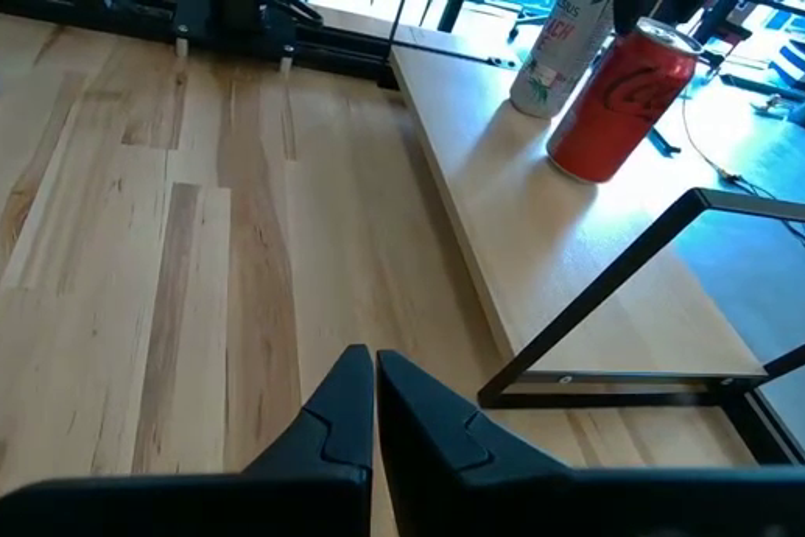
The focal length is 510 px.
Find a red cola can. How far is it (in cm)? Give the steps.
Location: (640, 78)
Edges: (591, 76), (653, 124)
Size in pixels = √((653 - 591)² + (124 - 76)²) = 78 px
Actual size ≈ 6.3 cm
Depth = focal length × actual size / size in pixels = 510 × 6.3 / 78 = 41.2 cm
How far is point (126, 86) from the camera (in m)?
0.455
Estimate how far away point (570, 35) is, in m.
0.449
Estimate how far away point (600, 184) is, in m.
0.459
